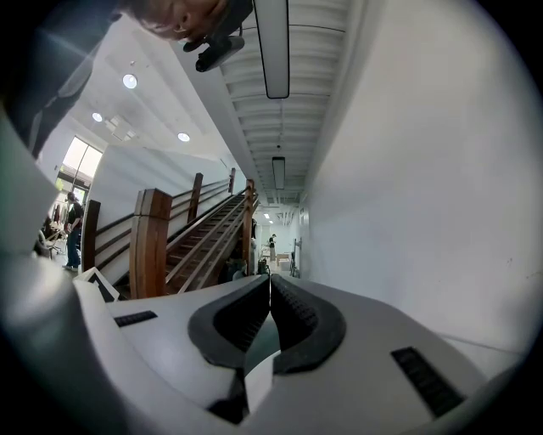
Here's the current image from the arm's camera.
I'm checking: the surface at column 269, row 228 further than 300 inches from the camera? No.
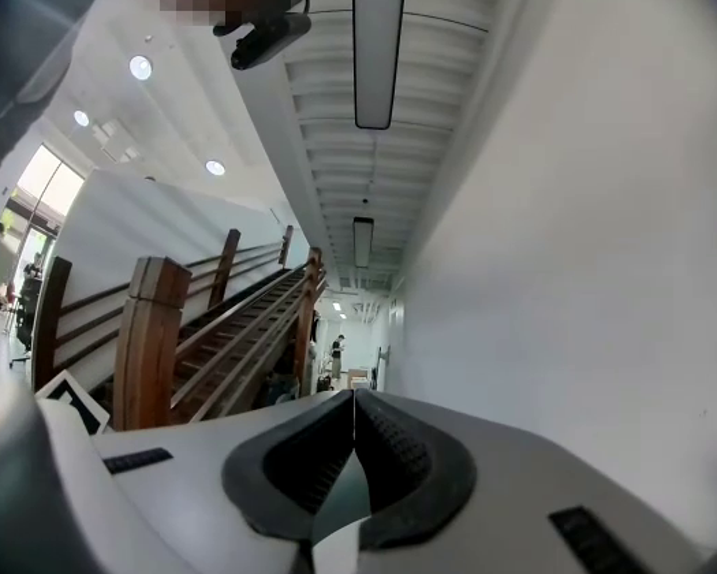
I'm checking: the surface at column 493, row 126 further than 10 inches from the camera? Yes.
